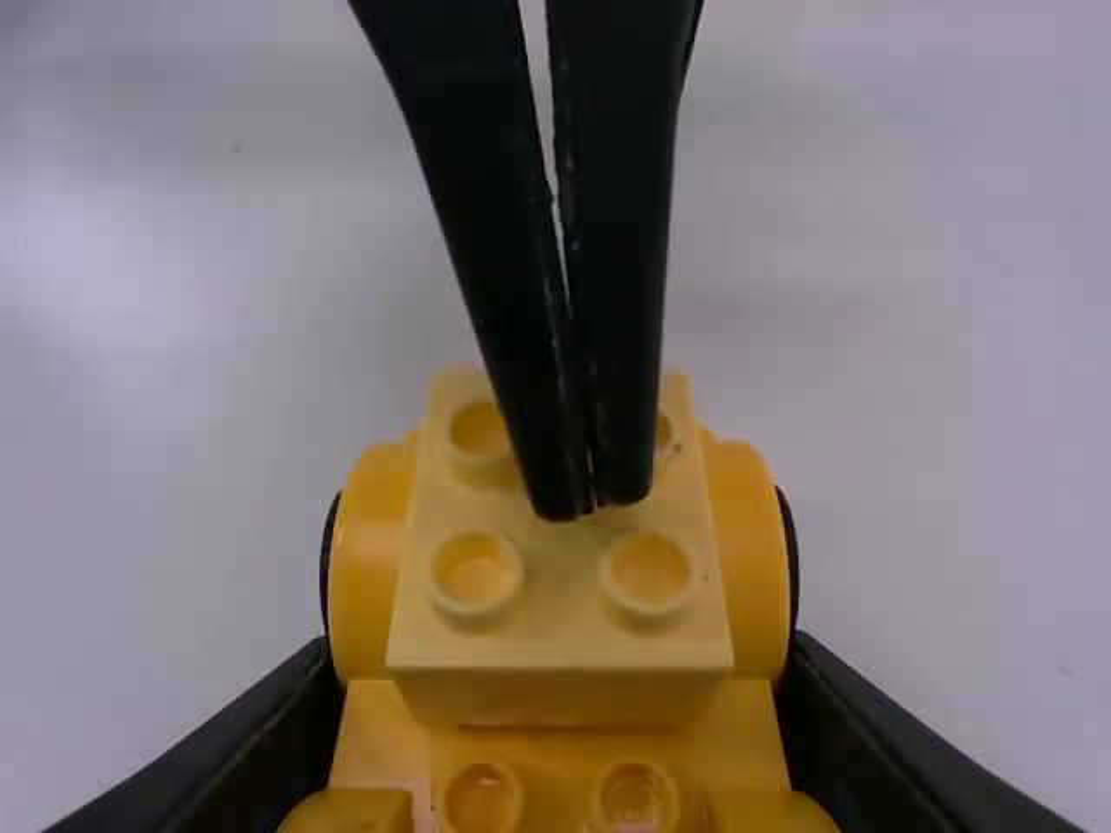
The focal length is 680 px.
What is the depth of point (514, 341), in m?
0.05
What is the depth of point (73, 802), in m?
0.09
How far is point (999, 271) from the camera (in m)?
0.16
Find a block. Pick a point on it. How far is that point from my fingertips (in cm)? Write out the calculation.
Where the fingertips would meet: pixel (562, 674), depth: about 9.5 cm
Block: pixel (592, 620), depth: about 6.3 cm
Forward = object depth - fingertip depth = 6.3 - 9.5 = -3.2 cm
Right of the fingertips: about 0.3 cm
Down from the fingertips: about -1.7 cm
Total distance = sqrt(forward^2 + right^2 + down^2) = sqrt((-3.2)^2 + 0.3^2 + (-1.7)^2) = 3.6 cm
